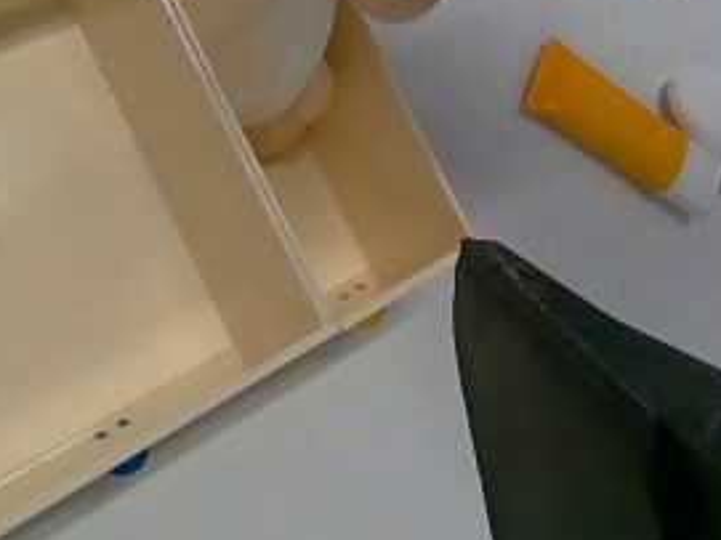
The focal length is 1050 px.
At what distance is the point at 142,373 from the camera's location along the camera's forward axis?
0.398m

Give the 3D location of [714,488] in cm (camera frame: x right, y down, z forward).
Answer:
(2.4, 1.4, 7.6)

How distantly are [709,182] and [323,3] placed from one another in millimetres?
277

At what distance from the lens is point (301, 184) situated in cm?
45.0

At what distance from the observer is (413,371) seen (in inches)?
18.38

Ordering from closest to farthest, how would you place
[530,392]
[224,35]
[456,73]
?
[530,392] → [224,35] → [456,73]

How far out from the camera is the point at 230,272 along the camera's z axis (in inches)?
15.76

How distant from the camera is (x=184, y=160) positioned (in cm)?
39.0

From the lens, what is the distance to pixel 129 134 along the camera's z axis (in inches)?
16.19

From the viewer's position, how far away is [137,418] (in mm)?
354

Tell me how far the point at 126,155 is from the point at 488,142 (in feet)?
0.619

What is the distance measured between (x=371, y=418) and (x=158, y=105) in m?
0.160

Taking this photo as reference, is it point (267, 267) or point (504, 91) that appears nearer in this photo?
point (267, 267)

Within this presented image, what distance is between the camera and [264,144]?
1.386 ft

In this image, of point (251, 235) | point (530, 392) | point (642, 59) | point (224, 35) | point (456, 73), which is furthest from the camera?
point (642, 59)

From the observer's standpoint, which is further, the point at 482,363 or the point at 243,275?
the point at 243,275

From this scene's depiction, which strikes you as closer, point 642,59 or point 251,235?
point 251,235

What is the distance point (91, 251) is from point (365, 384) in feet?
0.429

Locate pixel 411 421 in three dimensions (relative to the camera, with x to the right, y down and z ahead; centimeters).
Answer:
(2.0, 6.3, 46.1)

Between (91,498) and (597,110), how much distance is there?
31.3cm

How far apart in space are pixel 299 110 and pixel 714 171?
262 mm

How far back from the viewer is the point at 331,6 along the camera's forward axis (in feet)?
1.234

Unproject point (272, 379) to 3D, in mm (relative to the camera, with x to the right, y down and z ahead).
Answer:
(-36, 43, 430)
